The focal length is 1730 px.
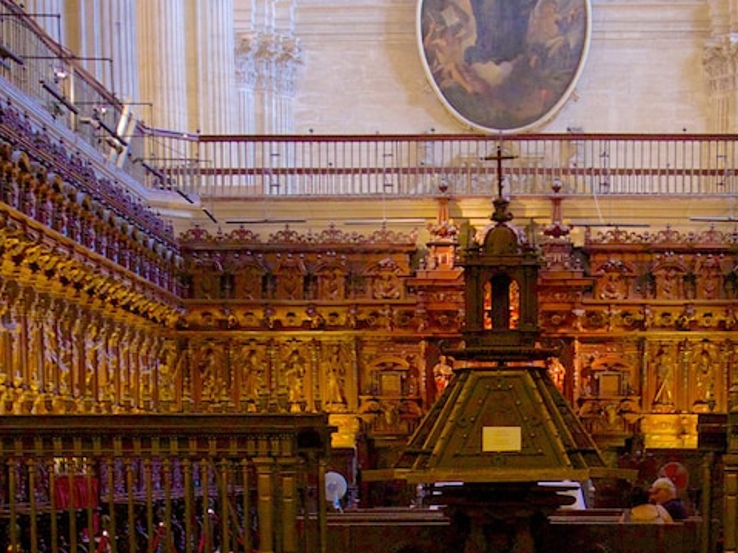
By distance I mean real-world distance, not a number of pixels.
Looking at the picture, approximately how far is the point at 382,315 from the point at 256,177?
1087 centimetres

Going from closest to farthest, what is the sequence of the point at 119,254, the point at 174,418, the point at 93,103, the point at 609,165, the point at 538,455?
1. the point at 174,418
2. the point at 538,455
3. the point at 119,254
4. the point at 93,103
5. the point at 609,165

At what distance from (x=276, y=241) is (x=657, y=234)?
17.3 ft

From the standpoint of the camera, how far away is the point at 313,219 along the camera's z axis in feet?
88.1

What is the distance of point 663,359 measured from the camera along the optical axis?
76.3 ft

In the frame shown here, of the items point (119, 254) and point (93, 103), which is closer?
point (119, 254)

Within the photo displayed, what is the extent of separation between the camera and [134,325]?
21634mm

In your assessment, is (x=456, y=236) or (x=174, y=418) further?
(x=456, y=236)

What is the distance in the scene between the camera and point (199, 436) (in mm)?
7326

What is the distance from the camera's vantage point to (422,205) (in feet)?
86.2

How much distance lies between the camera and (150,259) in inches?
865

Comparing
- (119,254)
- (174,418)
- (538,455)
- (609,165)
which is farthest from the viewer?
(609,165)

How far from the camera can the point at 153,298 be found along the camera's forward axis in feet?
72.1

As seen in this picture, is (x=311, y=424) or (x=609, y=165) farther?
(x=609, y=165)

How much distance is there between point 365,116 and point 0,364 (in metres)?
29.3

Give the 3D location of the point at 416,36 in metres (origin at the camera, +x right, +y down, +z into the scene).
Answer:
(1.22, -6.17, 44.29)

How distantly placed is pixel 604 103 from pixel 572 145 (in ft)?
42.6

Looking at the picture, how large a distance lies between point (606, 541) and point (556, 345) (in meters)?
11.9

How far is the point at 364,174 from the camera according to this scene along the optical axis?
30941 millimetres

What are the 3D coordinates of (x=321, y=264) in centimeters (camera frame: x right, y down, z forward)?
(-65, -17, 2380)

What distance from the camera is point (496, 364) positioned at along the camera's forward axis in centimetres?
1027

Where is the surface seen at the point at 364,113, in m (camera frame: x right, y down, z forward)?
(-0.12, -4.24, 44.87)

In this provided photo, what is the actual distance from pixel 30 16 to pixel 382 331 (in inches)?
243
